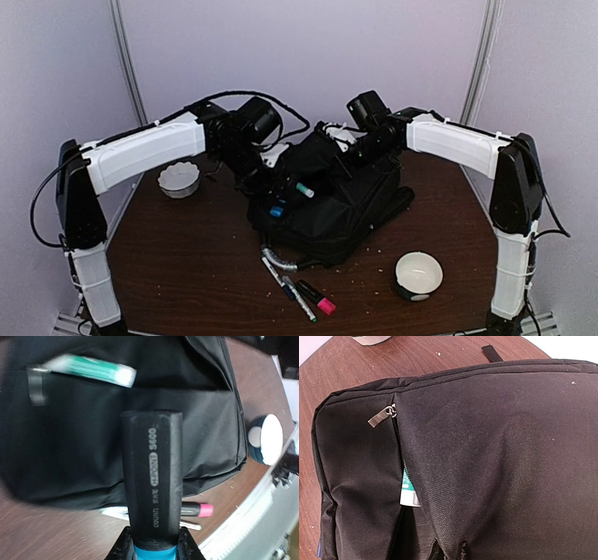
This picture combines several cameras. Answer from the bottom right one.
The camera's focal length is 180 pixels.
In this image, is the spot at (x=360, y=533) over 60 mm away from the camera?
yes
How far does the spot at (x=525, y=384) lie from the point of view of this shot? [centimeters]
about 21.6 cm
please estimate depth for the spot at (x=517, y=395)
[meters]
about 0.207 m
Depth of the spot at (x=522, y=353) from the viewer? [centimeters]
about 30.4 cm
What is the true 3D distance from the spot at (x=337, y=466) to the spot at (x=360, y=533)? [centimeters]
about 7.9 cm
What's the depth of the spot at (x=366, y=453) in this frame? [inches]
about 6.9 in
